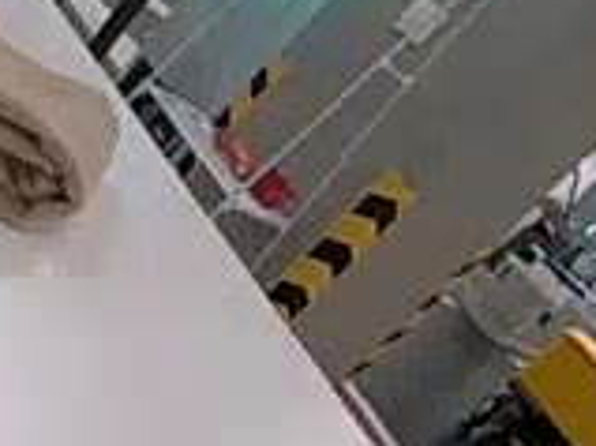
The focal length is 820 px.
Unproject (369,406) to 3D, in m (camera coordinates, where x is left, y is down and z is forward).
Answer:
(-0.286, 0.753, 3.338)

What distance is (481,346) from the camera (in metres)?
6.314

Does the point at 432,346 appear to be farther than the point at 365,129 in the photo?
Yes

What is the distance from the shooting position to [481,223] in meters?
2.819

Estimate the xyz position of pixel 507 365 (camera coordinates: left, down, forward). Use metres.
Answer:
(-1.636, 1.122, 6.474)

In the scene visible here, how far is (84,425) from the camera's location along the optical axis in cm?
38.8

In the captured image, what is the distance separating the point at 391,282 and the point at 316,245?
0.432 metres

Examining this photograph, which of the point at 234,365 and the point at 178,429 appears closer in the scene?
the point at 178,429

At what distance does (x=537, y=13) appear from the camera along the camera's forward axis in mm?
2285

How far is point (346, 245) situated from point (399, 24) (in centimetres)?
68.9

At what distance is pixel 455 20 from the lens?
2.416 metres

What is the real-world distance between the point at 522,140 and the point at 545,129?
0.092m

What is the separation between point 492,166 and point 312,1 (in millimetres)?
798

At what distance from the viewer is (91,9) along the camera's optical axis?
5.159 m

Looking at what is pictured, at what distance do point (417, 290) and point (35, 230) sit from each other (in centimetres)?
251.9

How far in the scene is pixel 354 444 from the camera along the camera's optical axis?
23.77 inches

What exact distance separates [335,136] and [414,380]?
2.032 metres

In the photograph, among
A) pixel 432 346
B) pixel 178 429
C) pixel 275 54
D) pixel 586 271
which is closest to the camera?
pixel 178 429

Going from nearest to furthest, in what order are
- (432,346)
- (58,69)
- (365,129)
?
(58,69), (365,129), (432,346)

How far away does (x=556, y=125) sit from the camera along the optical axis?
8.582 ft

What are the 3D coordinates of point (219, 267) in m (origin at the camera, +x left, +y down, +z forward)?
(0.067, 0.038, 0.677)

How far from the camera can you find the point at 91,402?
406mm

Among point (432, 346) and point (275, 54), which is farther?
point (432, 346)
